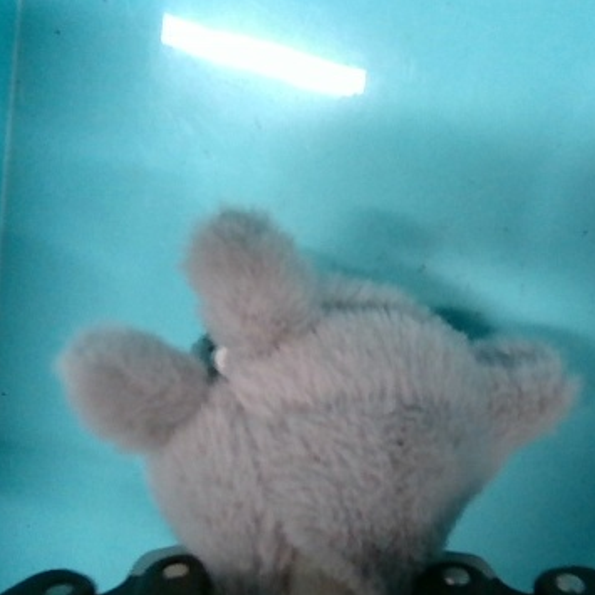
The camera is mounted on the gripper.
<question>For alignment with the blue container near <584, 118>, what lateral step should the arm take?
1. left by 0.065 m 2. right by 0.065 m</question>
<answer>2. right by 0.065 m</answer>
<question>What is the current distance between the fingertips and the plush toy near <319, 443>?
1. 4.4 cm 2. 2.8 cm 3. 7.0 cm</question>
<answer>3. 7.0 cm</answer>
